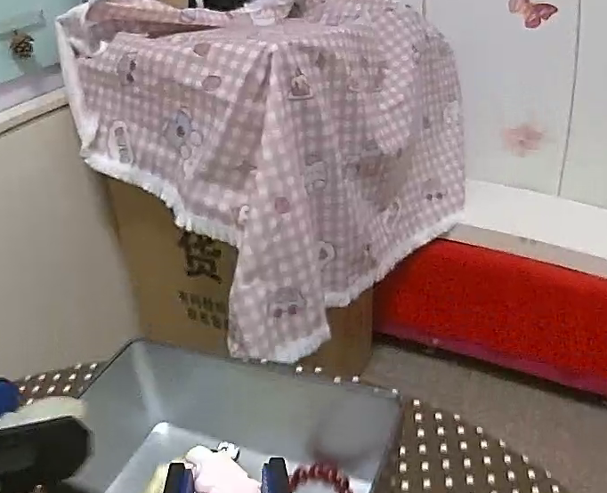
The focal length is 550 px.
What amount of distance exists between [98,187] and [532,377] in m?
1.152

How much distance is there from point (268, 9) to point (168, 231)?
2.155ft

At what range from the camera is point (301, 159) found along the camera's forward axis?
0.844 meters

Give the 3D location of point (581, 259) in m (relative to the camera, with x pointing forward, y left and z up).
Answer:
(1.129, -0.627, -0.003)

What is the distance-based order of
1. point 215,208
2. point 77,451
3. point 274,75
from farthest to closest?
point 215,208, point 274,75, point 77,451

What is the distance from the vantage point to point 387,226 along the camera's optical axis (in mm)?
1142

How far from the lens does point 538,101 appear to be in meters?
1.322

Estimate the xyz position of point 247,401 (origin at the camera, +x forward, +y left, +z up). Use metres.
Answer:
(0.266, 0.027, -0.077)

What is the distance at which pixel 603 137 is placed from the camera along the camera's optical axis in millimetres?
1276

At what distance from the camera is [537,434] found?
1.173 m

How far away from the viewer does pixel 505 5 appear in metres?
1.245

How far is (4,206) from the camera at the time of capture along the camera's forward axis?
2.894 ft

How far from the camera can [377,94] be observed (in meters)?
1.046

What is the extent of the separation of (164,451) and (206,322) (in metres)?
0.856

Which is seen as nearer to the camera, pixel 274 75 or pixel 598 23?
pixel 274 75

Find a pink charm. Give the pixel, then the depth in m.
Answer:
[226, 491], 0.127 m

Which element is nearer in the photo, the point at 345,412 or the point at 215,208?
the point at 345,412

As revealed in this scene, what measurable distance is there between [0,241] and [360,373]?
91.9 centimetres
